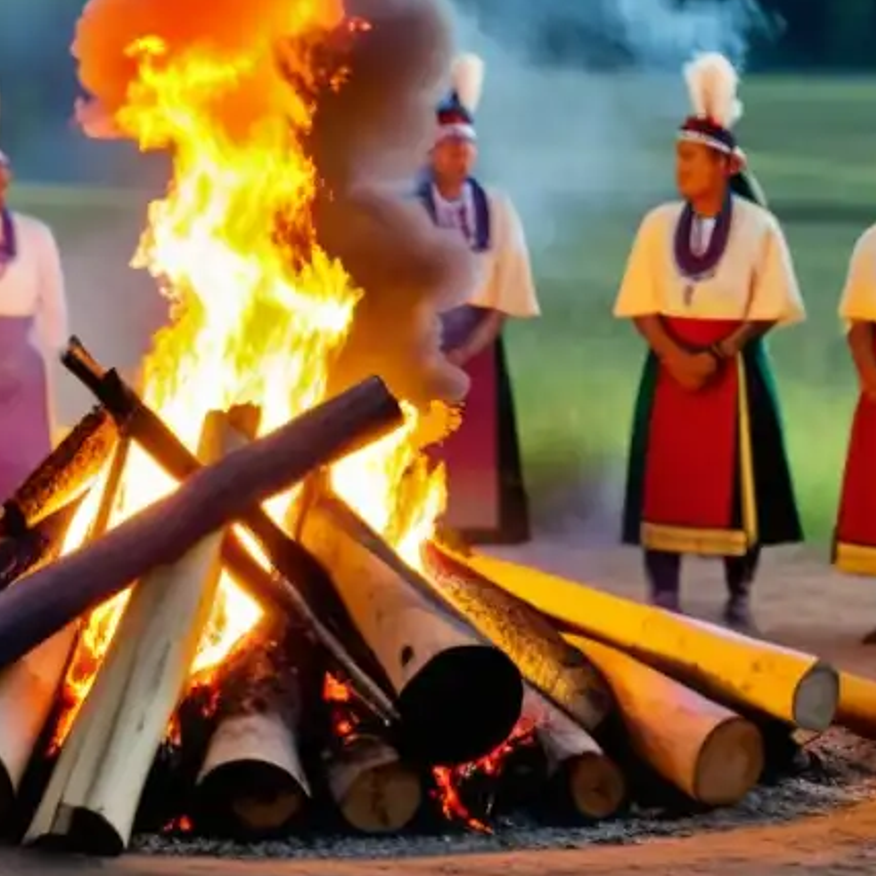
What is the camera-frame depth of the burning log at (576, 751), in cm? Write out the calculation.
Opposite edges: (523, 698), (623, 808)
Physical size across the view ≈ 36.3 cm
Size in the image = √((623 - 523)² + (808 - 698)²) = 149 px
Focal length ≈ 2760 px
Distance from the camera = focal length × physical size / size in the image = 2760 × 36.3 / 149 = 672.4 cm
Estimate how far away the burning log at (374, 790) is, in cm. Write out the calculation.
Opposite edges: (374, 734), (374, 835)
Physical size across the view ≈ 23.6 cm
Size in the image = 835 - 734 = 101 px
Distance from the camera = focal length × physical size / size in the image = 2760 × 23.6 / 101 = 644.9 cm
